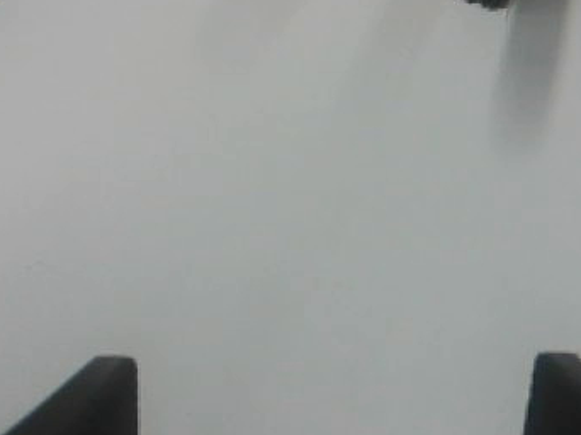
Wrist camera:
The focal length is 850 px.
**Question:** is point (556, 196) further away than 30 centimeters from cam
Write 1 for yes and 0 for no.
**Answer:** 1

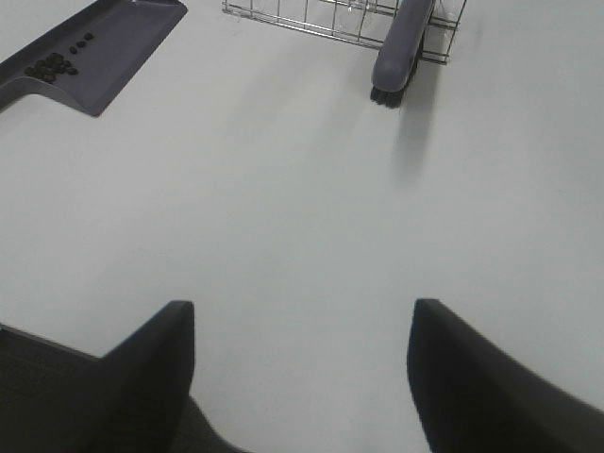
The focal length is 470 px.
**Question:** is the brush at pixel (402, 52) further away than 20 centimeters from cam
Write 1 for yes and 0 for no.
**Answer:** 1

